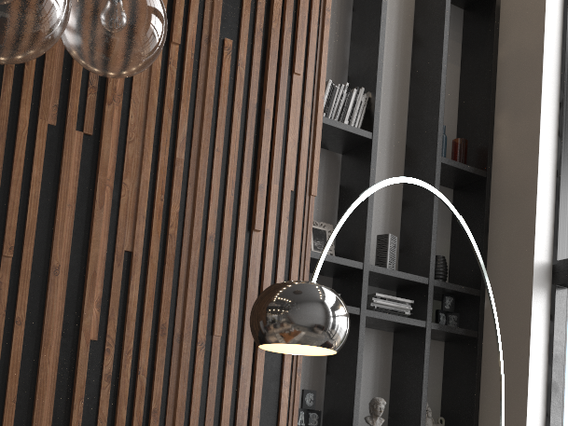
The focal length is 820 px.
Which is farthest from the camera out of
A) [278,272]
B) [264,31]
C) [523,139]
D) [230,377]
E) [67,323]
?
[523,139]

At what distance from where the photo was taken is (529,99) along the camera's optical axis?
5.49 m

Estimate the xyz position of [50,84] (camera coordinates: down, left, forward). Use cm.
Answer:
(-58, 108, 403)

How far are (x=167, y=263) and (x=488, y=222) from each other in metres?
2.41

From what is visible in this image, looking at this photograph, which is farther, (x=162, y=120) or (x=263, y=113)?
(x=263, y=113)

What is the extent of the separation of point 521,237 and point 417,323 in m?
0.88

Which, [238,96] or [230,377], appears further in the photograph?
[238,96]

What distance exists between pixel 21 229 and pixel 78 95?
0.71m

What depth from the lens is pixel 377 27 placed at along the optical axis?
541 centimetres

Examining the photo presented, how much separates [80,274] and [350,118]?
205cm

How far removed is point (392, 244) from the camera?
17.1 feet

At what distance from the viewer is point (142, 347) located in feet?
13.0

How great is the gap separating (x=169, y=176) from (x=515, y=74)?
265 cm

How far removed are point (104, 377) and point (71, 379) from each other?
15 cm

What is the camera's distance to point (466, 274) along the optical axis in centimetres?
553

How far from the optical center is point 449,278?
5683 millimetres

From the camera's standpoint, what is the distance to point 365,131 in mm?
5153

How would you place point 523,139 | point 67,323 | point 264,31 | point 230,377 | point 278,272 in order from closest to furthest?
point 67,323, point 230,377, point 278,272, point 264,31, point 523,139

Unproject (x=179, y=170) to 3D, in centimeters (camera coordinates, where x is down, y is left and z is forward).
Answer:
(-21, 52, 427)

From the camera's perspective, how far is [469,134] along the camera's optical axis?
5.87 metres

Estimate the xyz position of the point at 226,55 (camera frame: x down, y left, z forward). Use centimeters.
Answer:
(-81, 30, 457)

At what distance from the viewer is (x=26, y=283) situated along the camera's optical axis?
3752 millimetres

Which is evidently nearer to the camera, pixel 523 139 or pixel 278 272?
pixel 278 272
